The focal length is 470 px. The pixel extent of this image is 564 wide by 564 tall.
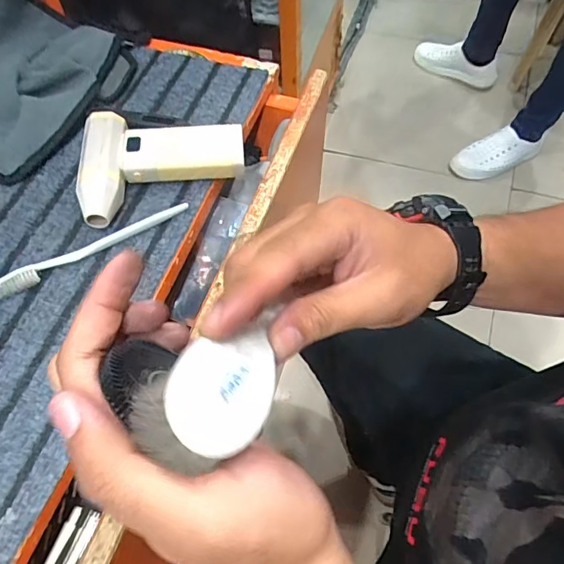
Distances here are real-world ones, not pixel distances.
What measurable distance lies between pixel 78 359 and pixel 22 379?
0.204m

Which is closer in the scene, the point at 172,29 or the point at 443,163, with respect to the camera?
the point at 172,29

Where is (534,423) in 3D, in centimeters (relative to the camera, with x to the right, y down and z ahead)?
(16.8, 9.5, 31.5)

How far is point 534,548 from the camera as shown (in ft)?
0.853

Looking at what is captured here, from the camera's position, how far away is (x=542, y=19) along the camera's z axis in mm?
1754

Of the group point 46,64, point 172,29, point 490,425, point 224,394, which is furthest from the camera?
point 172,29

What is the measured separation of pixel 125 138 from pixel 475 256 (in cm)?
29.6

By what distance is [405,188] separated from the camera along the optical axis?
139.5 centimetres

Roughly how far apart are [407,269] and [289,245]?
0.221ft

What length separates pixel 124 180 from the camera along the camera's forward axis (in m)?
0.395

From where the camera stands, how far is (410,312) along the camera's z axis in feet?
0.779

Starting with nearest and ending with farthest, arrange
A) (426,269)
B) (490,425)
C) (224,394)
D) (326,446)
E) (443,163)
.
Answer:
(224,394) → (426,269) → (490,425) → (326,446) → (443,163)

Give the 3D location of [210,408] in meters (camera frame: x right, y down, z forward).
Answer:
(-0.023, 0.041, 0.149)

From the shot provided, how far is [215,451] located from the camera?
14.0 centimetres

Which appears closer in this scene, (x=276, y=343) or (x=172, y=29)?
(x=276, y=343)

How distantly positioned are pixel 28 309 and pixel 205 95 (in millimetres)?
264

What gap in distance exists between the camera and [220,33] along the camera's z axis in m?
0.796

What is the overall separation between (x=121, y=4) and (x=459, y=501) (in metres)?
0.736

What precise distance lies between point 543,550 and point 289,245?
222 mm

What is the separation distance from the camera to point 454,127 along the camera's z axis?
1.506 meters

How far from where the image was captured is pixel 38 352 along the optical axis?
1.106ft

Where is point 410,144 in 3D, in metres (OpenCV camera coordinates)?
(0.398, -0.424, 1.483)
